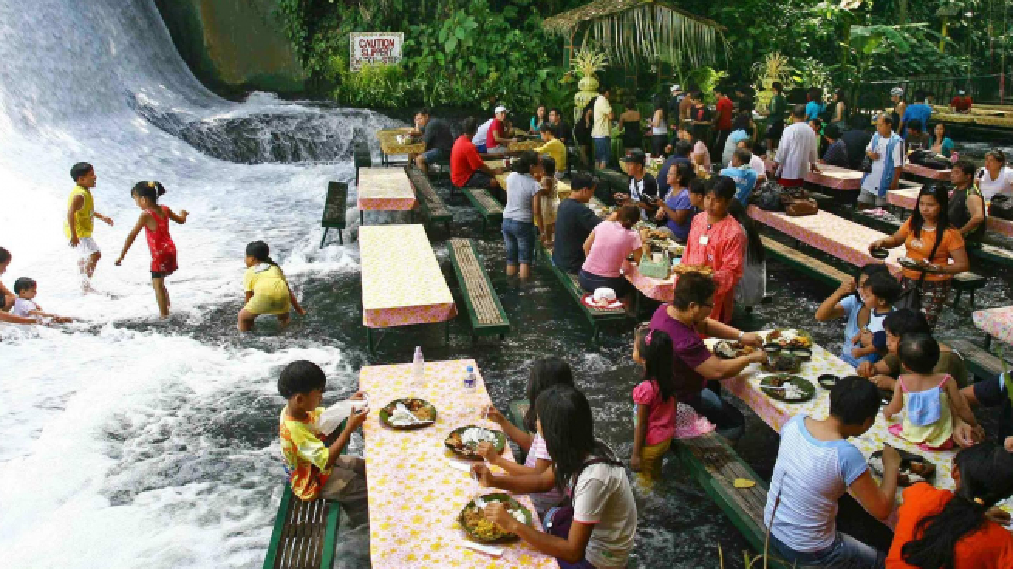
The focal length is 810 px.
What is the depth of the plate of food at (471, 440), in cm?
480.1
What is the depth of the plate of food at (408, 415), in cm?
516.6
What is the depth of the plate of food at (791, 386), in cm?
554.7
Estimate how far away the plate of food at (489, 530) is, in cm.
407.0
